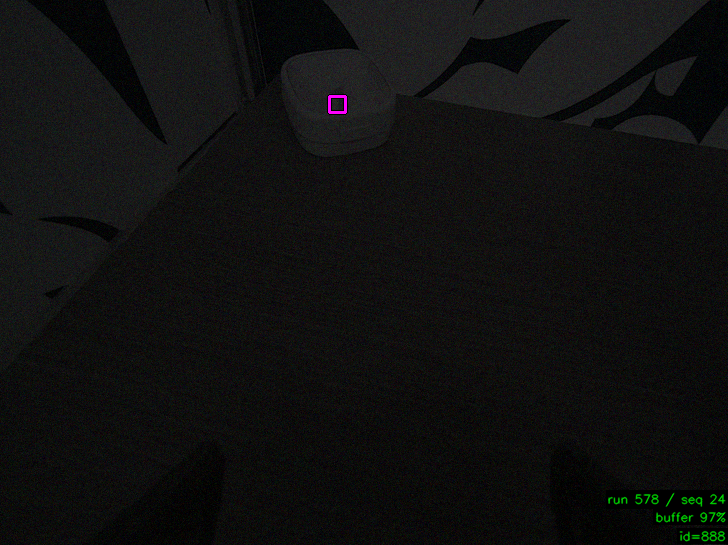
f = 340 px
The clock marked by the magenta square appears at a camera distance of 291 millimetres.
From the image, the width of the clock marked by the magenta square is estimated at 94 millimetres.
